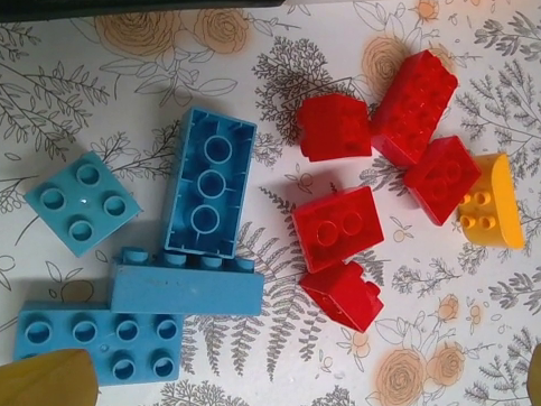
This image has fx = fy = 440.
Which side of the image would the blue brick at (207, 183) move toward on its way to the blue lego at (83, 204), the left or the right? Answer: Left.
Is the blue lego at (83, 204) too wide to fit in a gripper that opens to 0.02m? (Y/N) Answer: Y.
Does the blue brick at (207, 183) come in wider than 0.017m? (Y/N) Answer: Y.
